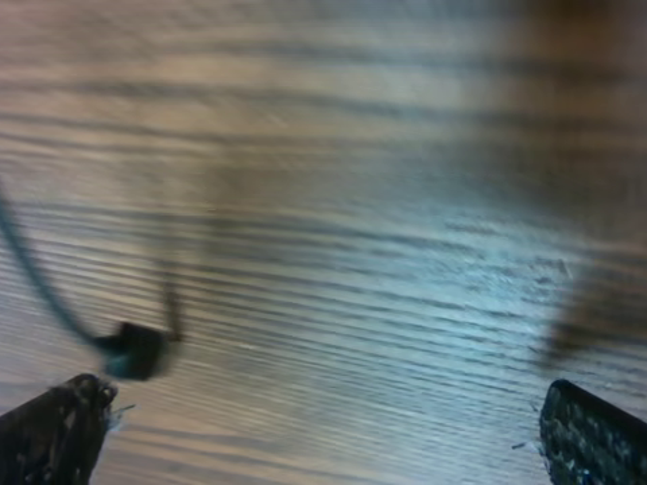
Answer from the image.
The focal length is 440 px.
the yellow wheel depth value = Not visible
small plug visible = Yep
